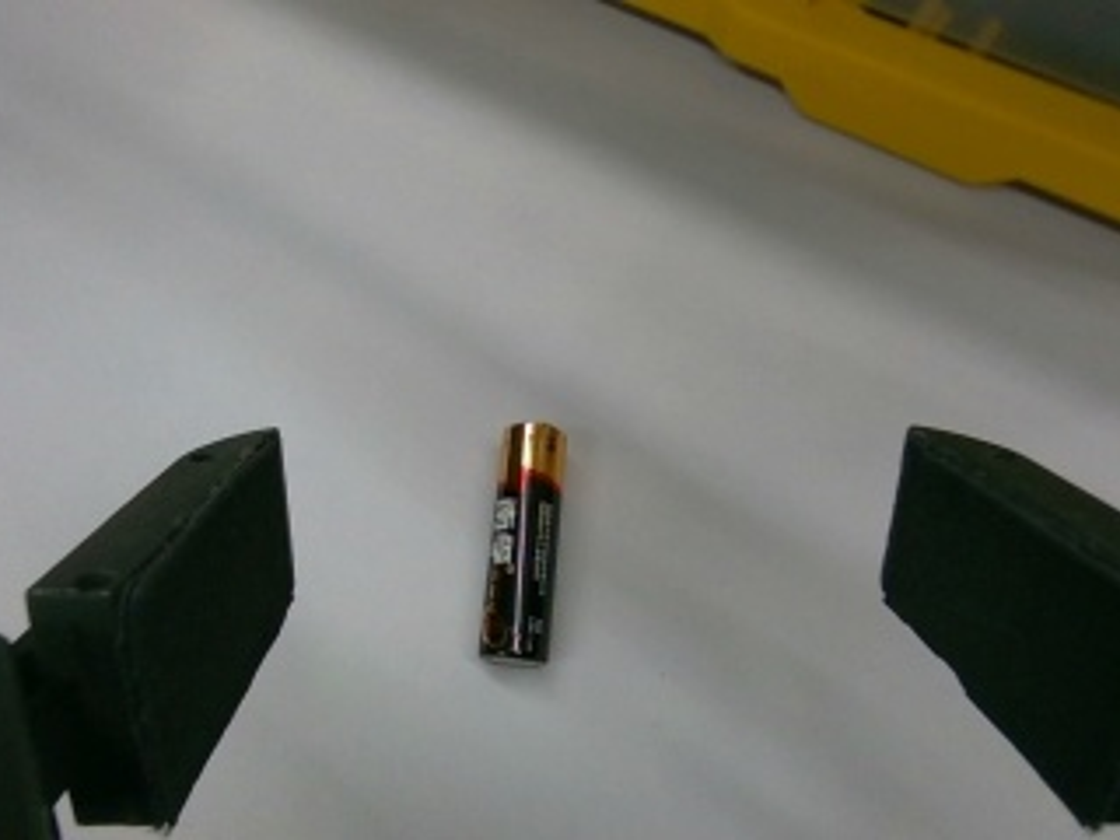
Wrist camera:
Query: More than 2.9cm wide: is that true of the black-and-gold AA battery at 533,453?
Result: no
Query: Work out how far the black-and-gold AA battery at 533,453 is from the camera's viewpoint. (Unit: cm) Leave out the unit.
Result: 16.0
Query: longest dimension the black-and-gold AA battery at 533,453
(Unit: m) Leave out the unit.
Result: 0.049
